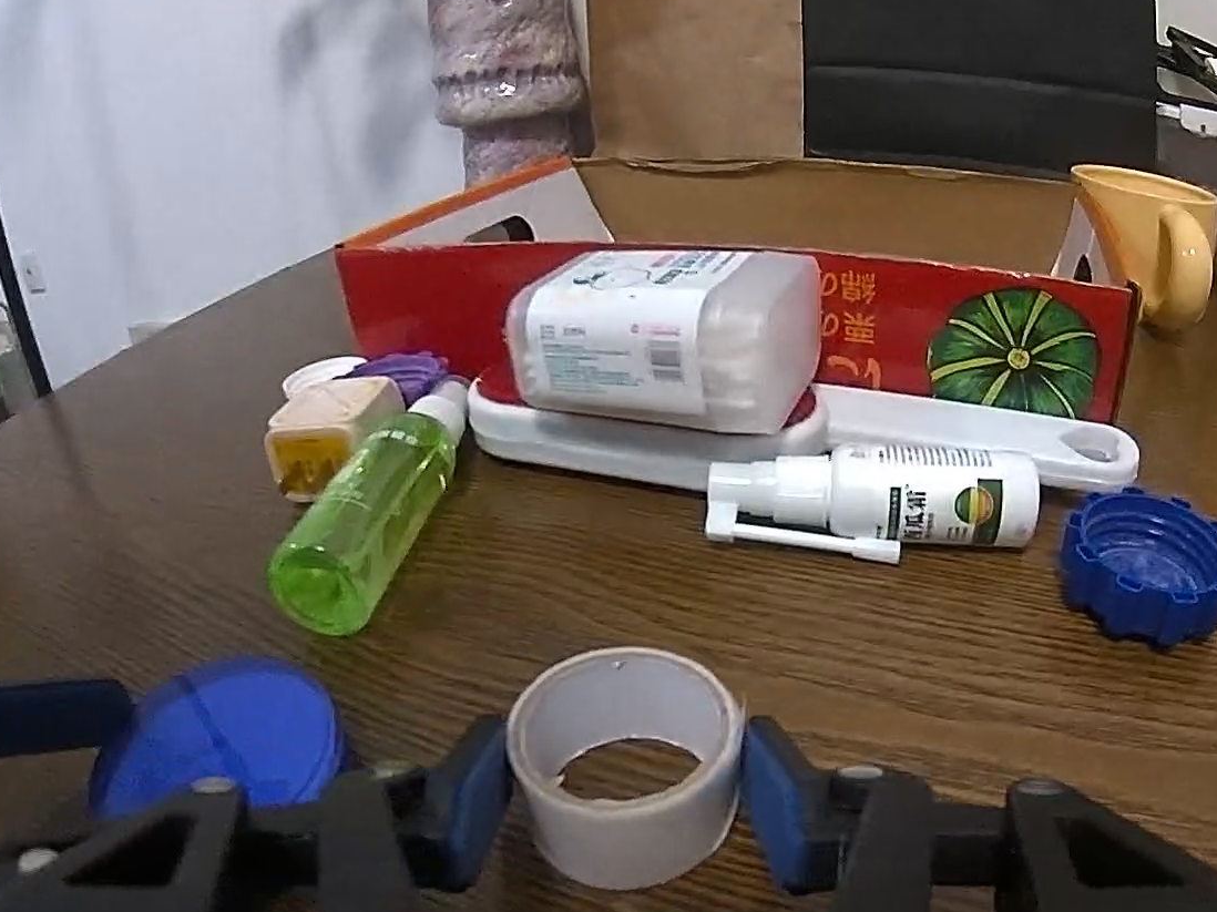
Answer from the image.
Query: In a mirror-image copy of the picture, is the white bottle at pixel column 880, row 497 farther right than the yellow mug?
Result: Yes
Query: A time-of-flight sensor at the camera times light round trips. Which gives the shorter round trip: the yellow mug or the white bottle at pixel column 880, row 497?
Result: The white bottle
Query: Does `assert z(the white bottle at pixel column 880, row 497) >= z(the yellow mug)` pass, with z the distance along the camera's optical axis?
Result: No
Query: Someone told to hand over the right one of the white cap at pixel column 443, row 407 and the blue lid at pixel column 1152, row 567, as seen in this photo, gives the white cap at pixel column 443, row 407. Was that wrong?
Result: Yes
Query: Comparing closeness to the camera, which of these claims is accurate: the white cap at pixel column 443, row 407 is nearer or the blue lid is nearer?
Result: The blue lid is nearer
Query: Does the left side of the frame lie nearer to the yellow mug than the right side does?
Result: No
